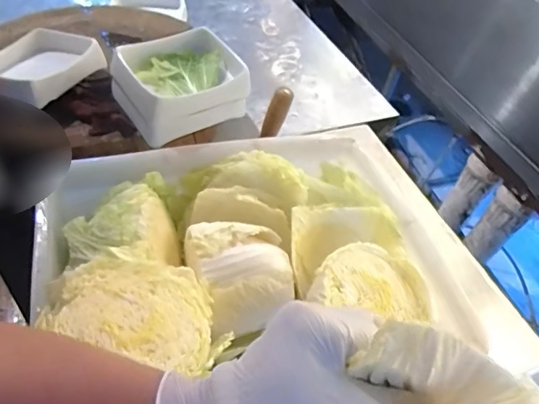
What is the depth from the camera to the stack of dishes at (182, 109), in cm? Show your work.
Edge pixels: (119, 104), (241, 59)
Actual span parallel to the image plane ~ 18.3 cm
Apparent span = sqrt((241 - 119)**2 + (104 - 59)**2) = 130 px
Focal length ~ 460 px
Distance = focal length * actual span / apparent span = 460 * 18.3 / 130 = 64.8 cm
